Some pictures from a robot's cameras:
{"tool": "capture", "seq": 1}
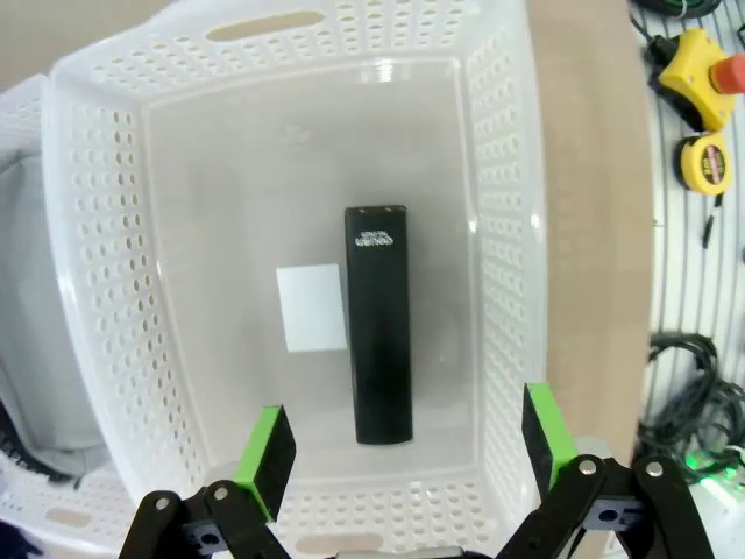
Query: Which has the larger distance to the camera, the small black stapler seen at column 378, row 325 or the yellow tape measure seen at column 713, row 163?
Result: The yellow tape measure
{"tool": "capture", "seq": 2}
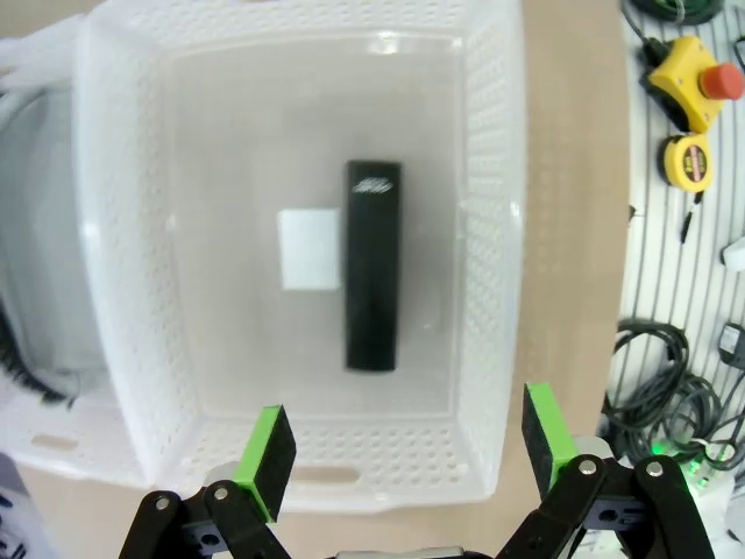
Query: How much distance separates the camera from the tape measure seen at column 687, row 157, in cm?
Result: Roughly 33.0 cm
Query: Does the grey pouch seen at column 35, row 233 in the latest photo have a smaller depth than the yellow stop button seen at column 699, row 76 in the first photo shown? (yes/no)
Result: Yes
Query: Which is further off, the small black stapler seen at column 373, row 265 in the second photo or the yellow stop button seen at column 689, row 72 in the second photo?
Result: The yellow stop button
